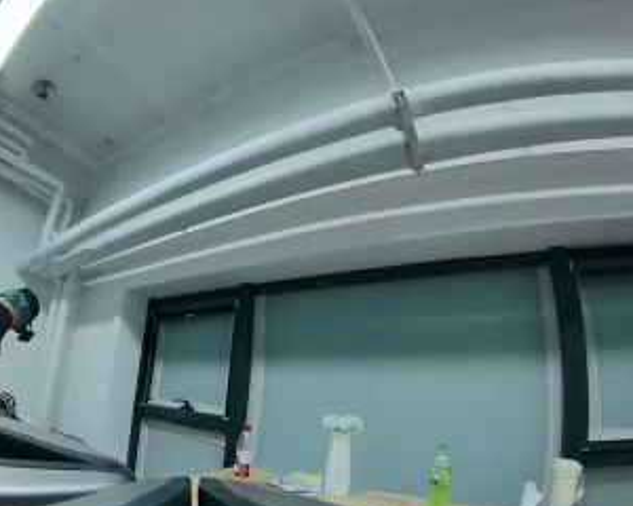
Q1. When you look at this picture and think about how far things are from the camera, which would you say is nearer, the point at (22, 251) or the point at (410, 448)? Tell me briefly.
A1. The point at (410, 448) is closest.

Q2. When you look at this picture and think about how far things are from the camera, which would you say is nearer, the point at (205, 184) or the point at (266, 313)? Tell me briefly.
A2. The point at (205, 184) is closest.

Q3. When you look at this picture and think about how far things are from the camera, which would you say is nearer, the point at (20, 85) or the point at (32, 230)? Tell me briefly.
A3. The point at (20, 85) is closest.

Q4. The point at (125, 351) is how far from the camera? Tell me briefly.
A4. It's about 1.95 m away.

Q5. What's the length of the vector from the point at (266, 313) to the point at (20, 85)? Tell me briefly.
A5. Close to 2.77 m.

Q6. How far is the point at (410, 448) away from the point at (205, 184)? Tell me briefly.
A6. Just about 1.58 m.

